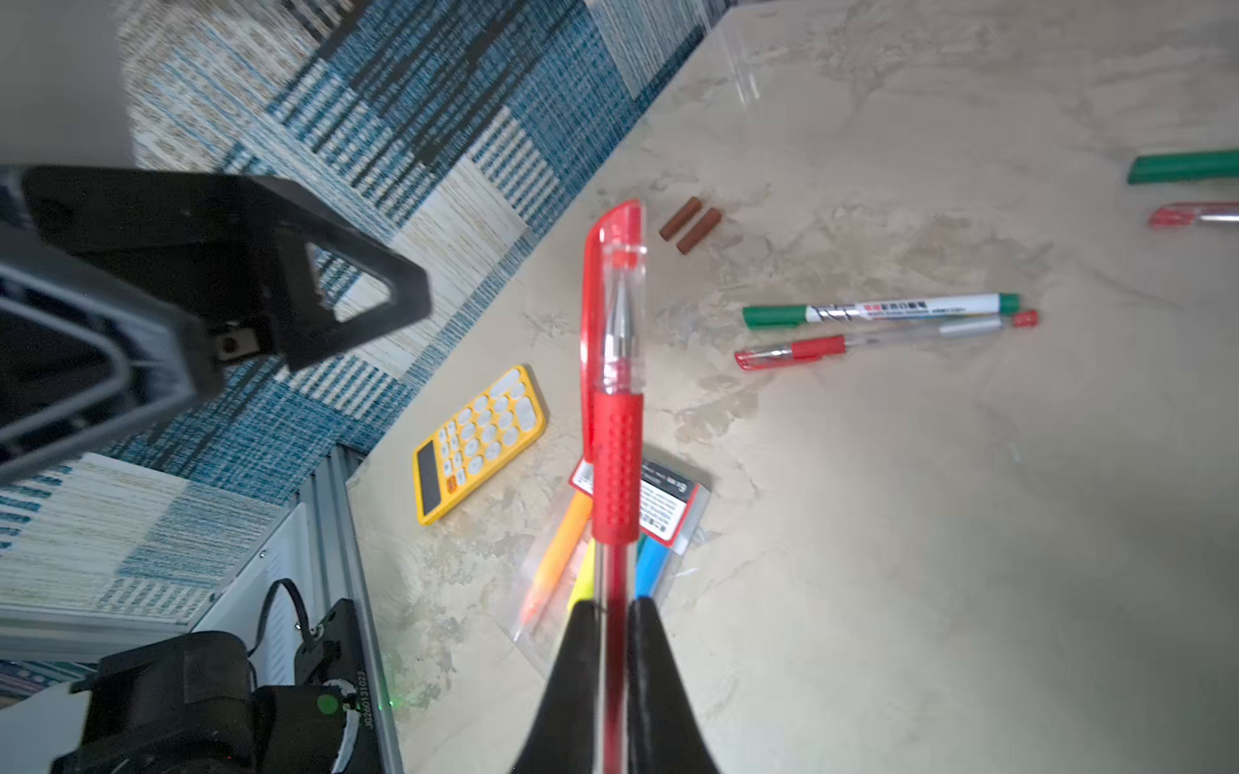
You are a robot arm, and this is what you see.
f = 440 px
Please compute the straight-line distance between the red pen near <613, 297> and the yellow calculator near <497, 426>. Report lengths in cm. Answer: It comes to 31.9 cm.
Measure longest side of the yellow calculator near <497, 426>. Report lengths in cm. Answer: Somewhere around 14.0 cm.
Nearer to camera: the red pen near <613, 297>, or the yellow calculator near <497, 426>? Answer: Closer: the red pen
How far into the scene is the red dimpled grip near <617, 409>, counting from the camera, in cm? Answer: 8.9 cm, roughly.
